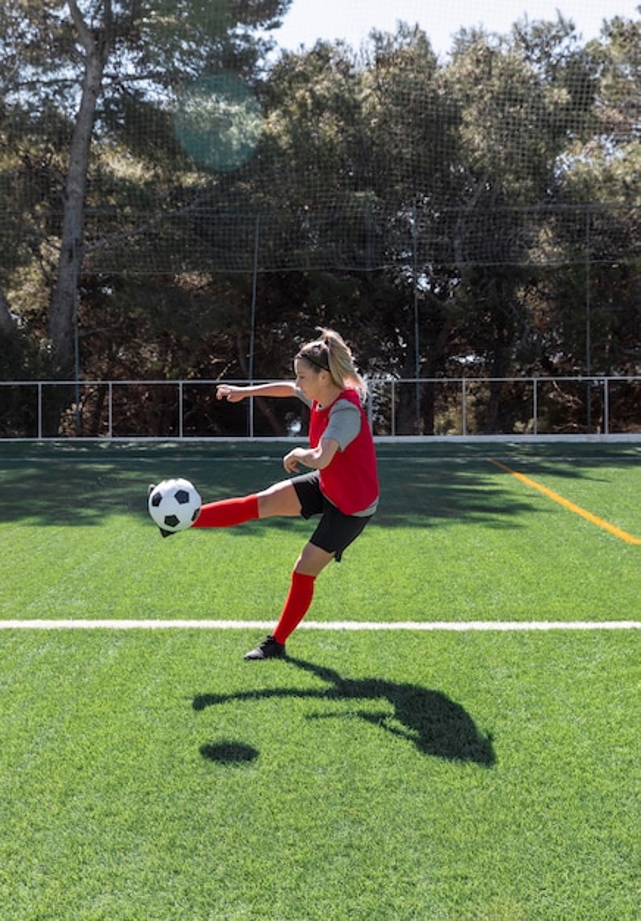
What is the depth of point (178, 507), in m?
4.441
